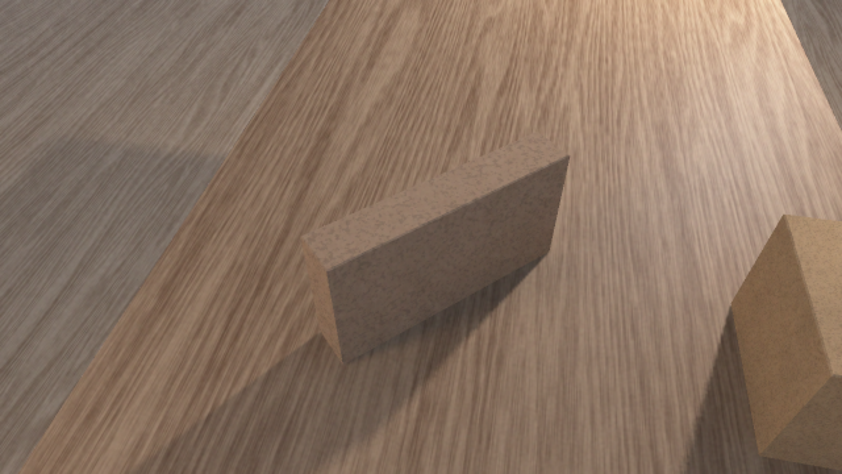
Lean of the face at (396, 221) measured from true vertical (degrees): 90
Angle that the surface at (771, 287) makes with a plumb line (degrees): 0
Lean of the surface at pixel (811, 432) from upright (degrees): 0
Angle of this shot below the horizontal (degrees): 46
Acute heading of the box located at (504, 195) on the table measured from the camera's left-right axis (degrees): 34
